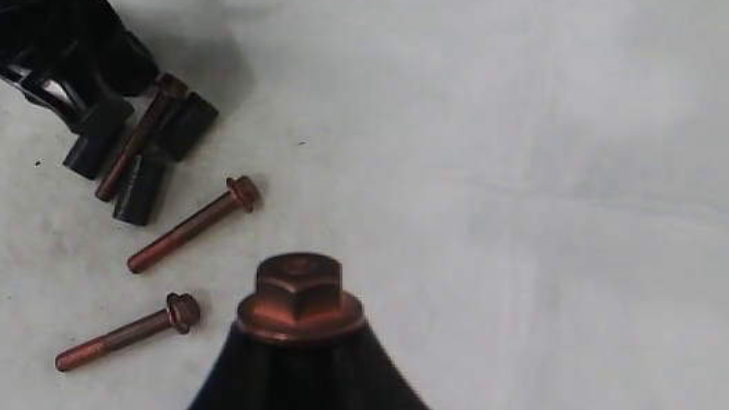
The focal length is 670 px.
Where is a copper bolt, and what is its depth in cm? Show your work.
Pixel: (181, 315)
Endpoints: (81, 367), (197, 303)
Apparent size = √((197 − 81)² + (367 − 303)²) = 132 px
Physical size ≈ 6.6 cm
Depth = focal length × physical size ÷ apparent size = 670 × 6.6 ÷ 132 = 33.5 cm
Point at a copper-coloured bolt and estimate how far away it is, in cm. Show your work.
Pixel: (171, 90)
Endpoints: (97, 195), (178, 80)
Apparent size = √((178 − 97)² + (195 − 80)²) = 141 px
Physical size ≈ 7.1 cm
Depth = focal length × physical size ÷ apparent size = 670 × 7.1 ÷ 141 = 33.7 cm
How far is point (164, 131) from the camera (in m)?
0.338
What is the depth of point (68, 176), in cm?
35.4
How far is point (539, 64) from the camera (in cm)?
32.6
